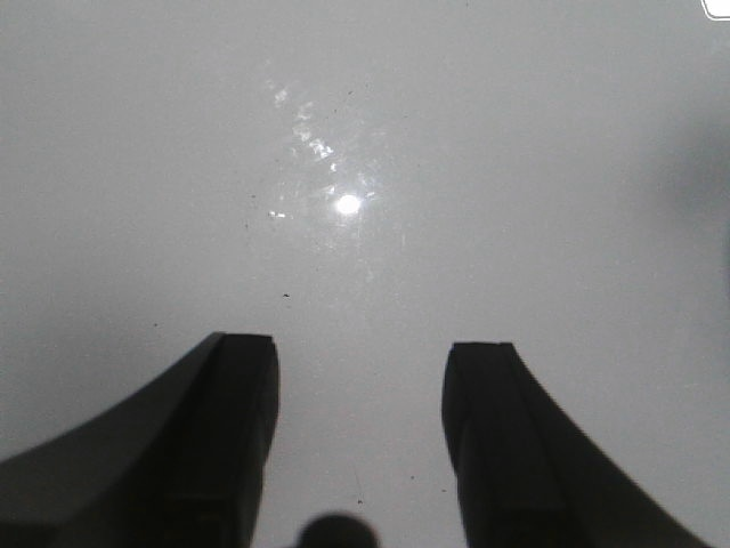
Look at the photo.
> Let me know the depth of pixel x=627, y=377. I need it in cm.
29.1
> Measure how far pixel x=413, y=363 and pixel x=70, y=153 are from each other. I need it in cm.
26.2
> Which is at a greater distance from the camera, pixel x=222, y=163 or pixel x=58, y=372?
pixel x=222, y=163
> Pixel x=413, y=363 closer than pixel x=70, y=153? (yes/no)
yes
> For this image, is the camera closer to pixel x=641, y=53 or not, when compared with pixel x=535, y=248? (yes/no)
no
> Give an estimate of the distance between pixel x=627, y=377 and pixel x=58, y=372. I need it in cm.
30.3
